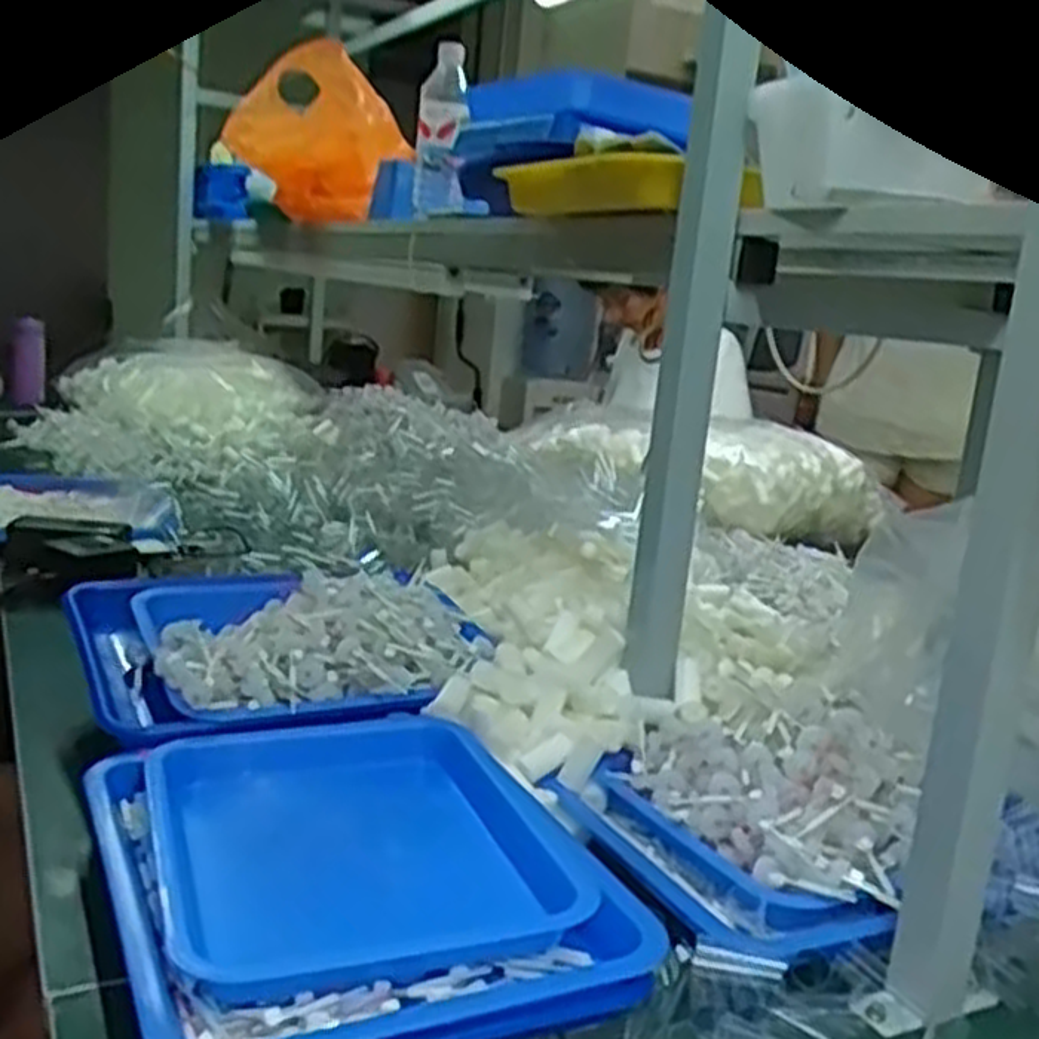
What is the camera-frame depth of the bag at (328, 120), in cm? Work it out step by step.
Opposite edges: (242, 95), (364, 220)
Real span parallel to the image plane: about 28.3 cm
Apparent span = sqrt((364 - 242)^2 + (220 - 95)^2) = 175 px
Focal length: about 1110 px
Distance from the camera = focal length * real span / apparent span = 1110 * 28.3 / 175 = 179.5 cm
